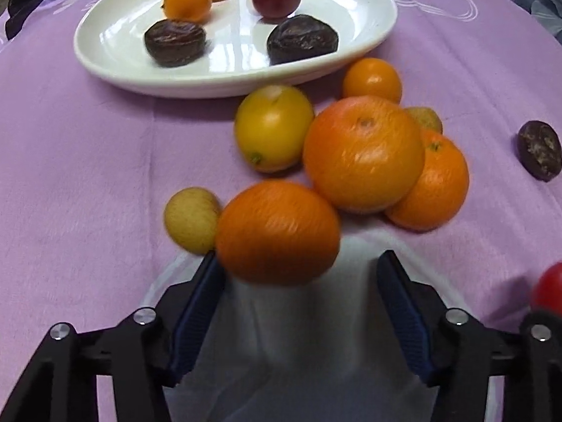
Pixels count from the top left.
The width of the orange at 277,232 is 1.7 in.
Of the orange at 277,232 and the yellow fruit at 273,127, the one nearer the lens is the orange.
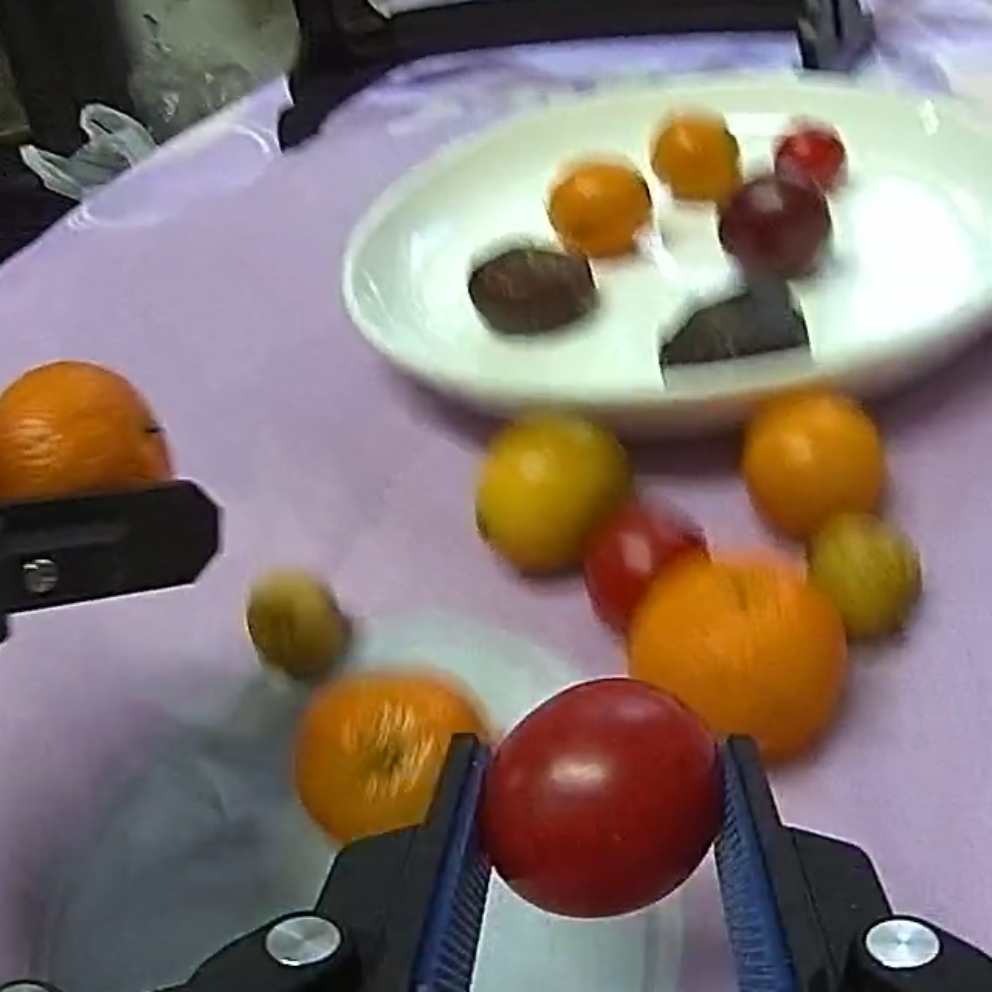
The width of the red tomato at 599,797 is 1.2 in.
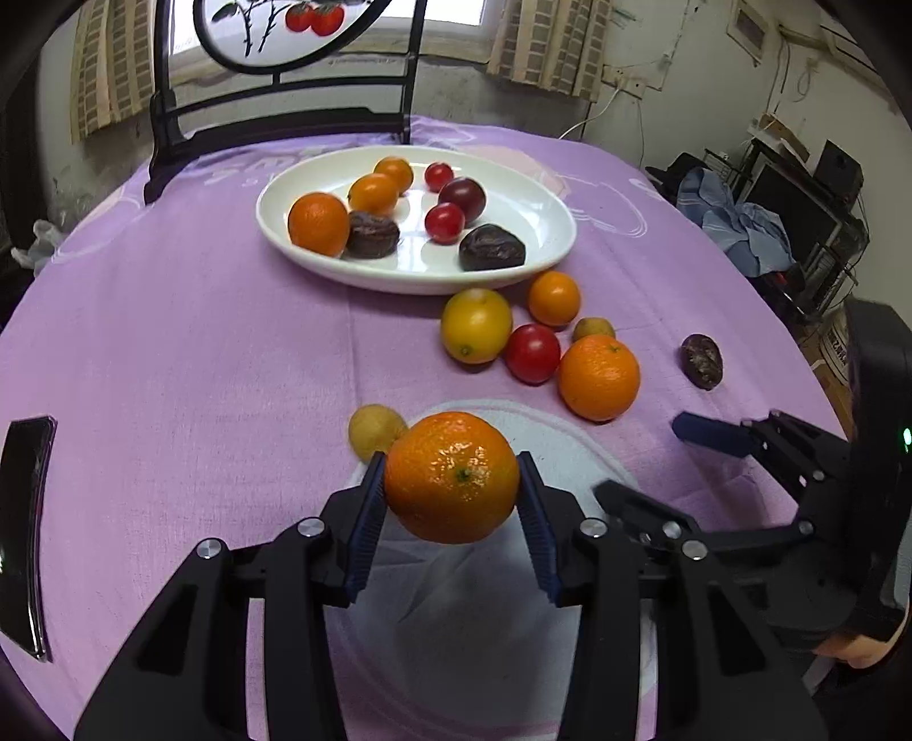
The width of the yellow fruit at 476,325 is 1.4 in.
